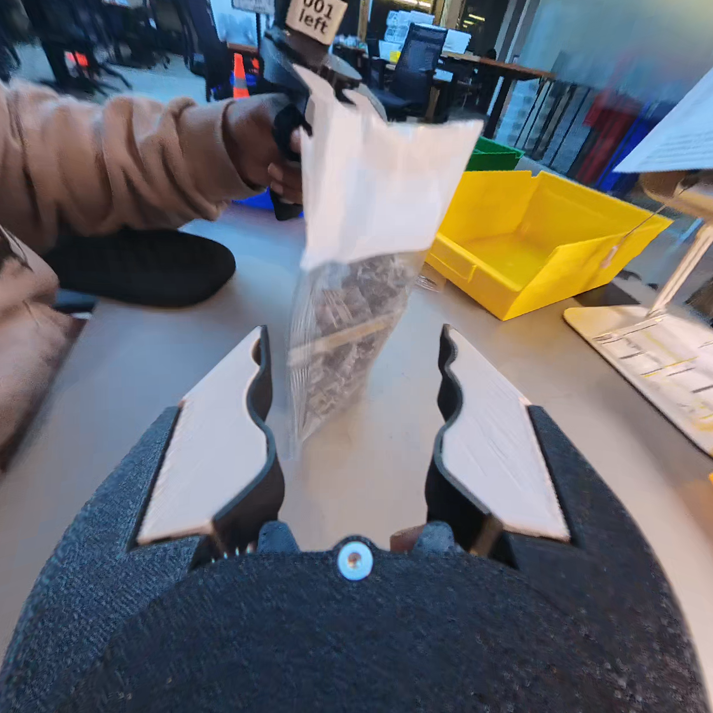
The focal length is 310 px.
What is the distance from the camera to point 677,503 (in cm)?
23.5

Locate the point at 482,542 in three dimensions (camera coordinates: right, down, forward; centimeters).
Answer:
(2.7, 3.9, 6.5)

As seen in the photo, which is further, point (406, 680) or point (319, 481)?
point (319, 481)

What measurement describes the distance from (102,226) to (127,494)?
395mm

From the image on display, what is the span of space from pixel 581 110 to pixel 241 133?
5.782 meters

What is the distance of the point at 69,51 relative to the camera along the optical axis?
10.911 ft

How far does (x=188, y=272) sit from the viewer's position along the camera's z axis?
329 mm

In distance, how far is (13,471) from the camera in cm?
19.3

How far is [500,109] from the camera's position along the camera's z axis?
9.420 feet

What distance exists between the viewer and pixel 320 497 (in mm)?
205

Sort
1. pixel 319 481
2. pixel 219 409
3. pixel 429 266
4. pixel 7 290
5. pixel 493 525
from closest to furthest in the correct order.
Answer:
pixel 493 525, pixel 219 409, pixel 319 481, pixel 7 290, pixel 429 266

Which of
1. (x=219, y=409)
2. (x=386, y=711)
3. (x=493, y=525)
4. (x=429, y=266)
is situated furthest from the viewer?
(x=429, y=266)

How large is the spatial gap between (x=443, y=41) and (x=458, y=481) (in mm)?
4216

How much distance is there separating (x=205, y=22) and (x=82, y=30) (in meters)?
2.308

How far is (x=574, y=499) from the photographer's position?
0.064 meters

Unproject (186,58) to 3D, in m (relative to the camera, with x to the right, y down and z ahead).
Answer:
(-1.610, -2.833, 3.015)

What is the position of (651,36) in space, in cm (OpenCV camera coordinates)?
(305.6, -330.7, 323.2)

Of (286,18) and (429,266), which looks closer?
(286,18)

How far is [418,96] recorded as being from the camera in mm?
3081

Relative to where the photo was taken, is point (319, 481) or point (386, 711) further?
point (319, 481)

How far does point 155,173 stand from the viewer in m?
0.303

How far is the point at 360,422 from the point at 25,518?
205 millimetres

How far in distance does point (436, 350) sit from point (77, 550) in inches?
11.85
